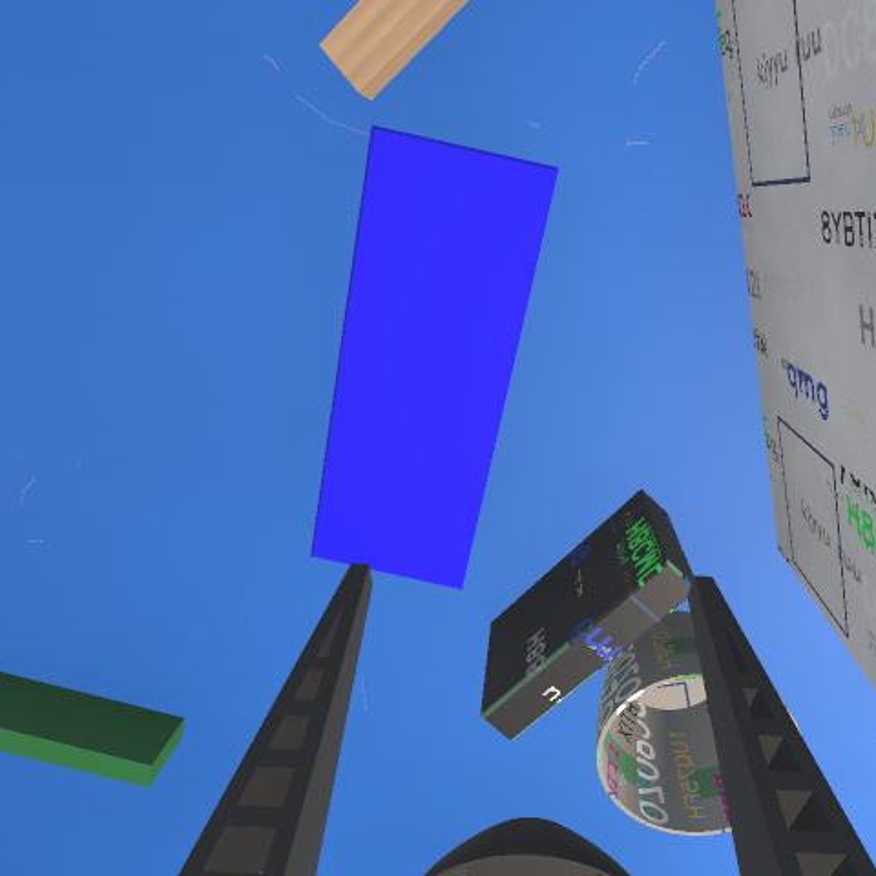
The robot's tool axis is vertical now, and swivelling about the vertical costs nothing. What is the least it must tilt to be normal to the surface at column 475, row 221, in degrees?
0
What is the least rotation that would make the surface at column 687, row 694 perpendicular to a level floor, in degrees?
90
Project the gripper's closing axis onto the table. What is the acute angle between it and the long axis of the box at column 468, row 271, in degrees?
79
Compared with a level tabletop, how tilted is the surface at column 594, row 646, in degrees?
0
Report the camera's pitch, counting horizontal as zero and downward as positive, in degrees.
69
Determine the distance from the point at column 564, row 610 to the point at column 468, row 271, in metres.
0.099
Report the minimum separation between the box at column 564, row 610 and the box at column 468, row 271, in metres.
0.027
